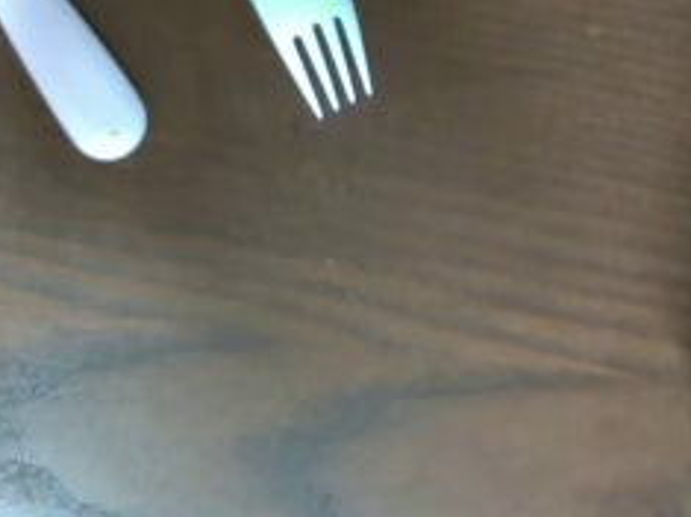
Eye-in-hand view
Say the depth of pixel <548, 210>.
28.8 cm

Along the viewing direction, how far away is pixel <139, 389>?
26.3 cm

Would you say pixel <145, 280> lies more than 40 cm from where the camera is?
nope

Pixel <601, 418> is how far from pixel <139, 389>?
13.4 cm

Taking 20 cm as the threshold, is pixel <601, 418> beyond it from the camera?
yep

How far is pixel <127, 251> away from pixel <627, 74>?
15.2 cm

